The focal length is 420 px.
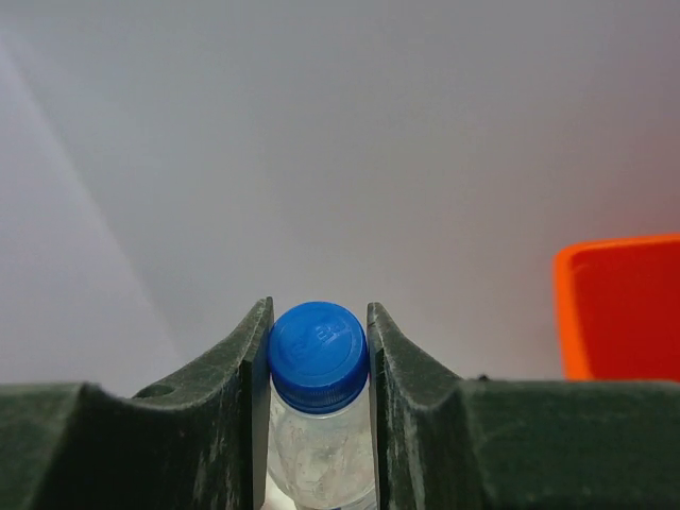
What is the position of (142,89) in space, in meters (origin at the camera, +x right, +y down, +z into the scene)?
(-0.377, -0.316, 0.775)

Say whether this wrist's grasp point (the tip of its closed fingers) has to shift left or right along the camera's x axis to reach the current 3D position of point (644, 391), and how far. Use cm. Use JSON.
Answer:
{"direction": "right", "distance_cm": 3.0}

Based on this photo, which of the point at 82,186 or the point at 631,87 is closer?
the point at 631,87

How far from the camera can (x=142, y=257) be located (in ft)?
3.23

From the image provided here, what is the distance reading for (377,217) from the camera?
29.28 inches

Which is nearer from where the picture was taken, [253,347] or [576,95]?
[253,347]

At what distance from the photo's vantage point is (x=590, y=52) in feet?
1.73

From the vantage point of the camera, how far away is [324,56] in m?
0.63

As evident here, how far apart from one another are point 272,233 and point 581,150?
550 millimetres

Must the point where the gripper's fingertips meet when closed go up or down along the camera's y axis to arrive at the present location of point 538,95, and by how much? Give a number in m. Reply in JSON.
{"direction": "up", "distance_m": 0.244}

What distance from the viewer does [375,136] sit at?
673 mm

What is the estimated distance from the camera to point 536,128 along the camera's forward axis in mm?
590

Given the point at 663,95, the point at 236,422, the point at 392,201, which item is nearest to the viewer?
the point at 236,422

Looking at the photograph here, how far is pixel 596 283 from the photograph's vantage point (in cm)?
49.4

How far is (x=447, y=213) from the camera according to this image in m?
0.70

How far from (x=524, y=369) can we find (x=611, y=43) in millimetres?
556

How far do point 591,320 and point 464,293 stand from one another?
0.28 meters

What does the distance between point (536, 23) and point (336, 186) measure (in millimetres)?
377

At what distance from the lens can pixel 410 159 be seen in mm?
673

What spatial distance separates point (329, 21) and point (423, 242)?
382 millimetres

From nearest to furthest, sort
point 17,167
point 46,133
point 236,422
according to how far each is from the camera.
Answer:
point 236,422, point 17,167, point 46,133

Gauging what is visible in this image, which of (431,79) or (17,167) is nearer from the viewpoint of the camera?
(431,79)

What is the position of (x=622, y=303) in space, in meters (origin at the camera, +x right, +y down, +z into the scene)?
(0.339, 0.055, 0.501)

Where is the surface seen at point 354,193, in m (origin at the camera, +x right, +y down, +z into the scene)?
(0.019, -0.113, 0.736)

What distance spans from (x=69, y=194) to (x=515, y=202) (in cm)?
87.4

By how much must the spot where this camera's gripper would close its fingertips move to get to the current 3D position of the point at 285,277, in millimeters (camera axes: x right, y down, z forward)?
(-116, 22, 731)

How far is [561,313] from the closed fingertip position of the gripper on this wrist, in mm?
328
